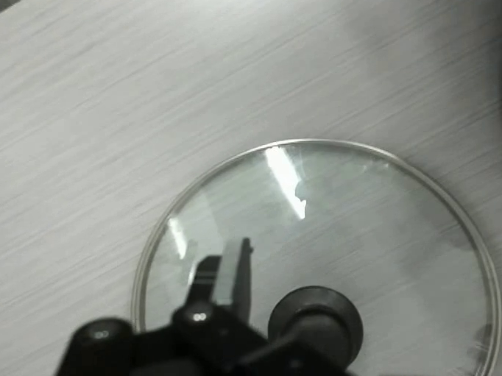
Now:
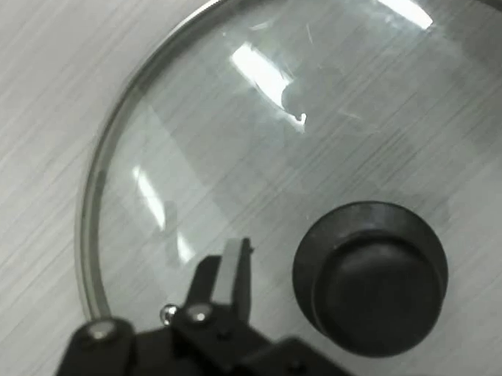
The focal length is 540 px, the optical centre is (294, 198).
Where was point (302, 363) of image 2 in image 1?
on the gripper
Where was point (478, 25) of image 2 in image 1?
[420, 201]
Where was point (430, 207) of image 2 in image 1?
[363, 301]
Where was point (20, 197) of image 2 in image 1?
[111, 221]
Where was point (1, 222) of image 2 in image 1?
[93, 233]
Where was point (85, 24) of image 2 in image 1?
[187, 131]
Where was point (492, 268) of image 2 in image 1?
[393, 350]
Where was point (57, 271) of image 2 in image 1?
[117, 274]
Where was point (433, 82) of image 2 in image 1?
[385, 226]
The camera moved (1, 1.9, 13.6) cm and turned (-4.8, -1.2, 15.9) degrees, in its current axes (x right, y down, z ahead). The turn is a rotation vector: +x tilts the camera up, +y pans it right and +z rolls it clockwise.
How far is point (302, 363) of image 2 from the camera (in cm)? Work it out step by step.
Match in image 1: it moves with the camera, so can't triangulate
Depth by eye ~ 9.3 cm
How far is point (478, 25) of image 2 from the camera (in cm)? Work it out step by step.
Match in image 1: (420, 201)
Lens distortion: small
With the camera's turn undone = (420, 201) rotated by (4.8, 1.2, -15.9) degrees = (422, 120)
Parallax in y = 120 - 25 = 95 px
Pixels from centre = 120 - 198 = -78 px
Depth = (focal length * move down - pixels from centre * move ahead) / parallax = (540 * 1.9 - (-78) * 13.6) / 95 = (1026 - (-1060.8)) / 95 = 2086.8 / 95 = 22.0 cm
